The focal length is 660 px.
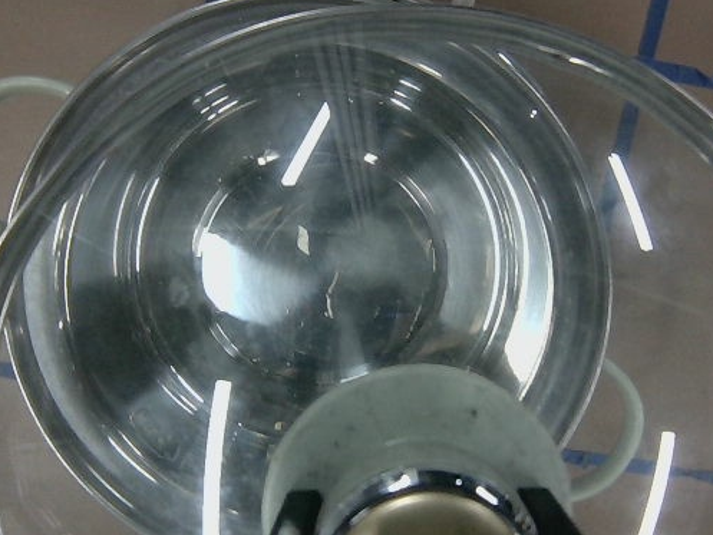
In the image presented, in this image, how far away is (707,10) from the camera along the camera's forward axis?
0.364m

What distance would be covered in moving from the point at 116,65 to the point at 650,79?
165mm

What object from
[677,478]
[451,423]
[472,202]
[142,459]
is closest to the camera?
[451,423]

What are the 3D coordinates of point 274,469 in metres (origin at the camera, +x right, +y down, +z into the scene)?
(-0.019, 0.047, 0.155)

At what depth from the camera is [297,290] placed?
297mm

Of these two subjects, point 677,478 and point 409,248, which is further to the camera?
point 677,478

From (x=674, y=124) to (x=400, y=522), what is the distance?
0.136 meters

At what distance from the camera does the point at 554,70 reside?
0.189m

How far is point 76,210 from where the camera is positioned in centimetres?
21.9

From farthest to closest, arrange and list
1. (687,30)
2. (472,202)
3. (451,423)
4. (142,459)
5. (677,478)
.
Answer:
1. (677,478)
2. (687,30)
3. (472,202)
4. (142,459)
5. (451,423)

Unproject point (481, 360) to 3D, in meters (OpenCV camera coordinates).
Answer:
(0.058, 0.044, 0.308)

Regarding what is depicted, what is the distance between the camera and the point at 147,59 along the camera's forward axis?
8.62 inches

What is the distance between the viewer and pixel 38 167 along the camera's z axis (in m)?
0.215

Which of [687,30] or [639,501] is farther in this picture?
[639,501]

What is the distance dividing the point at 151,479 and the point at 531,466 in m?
0.167

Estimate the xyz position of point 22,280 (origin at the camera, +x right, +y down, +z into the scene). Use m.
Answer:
(-0.101, 0.004, 0.203)

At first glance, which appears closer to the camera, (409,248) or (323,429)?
(323,429)

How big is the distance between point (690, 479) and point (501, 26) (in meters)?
0.366

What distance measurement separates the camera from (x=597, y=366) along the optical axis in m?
0.272

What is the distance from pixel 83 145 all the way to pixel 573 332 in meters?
0.198

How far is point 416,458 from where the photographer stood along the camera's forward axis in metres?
0.133

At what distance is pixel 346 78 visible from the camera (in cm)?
23.4

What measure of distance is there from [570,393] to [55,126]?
8.61 inches
